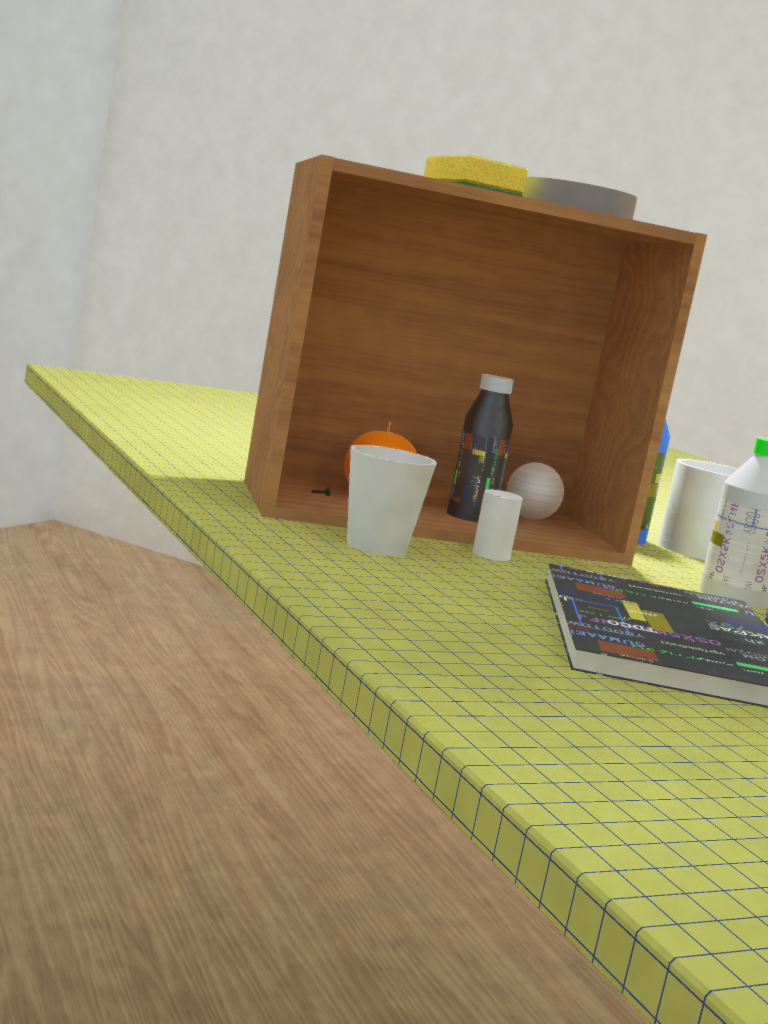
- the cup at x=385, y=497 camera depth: 0.974 meters
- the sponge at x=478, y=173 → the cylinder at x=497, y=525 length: 0.308 meters
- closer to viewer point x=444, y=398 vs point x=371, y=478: point x=371, y=478
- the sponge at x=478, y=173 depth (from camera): 1.062 meters
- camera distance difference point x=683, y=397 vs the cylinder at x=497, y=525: 2.475 meters
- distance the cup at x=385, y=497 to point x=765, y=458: 0.336 meters
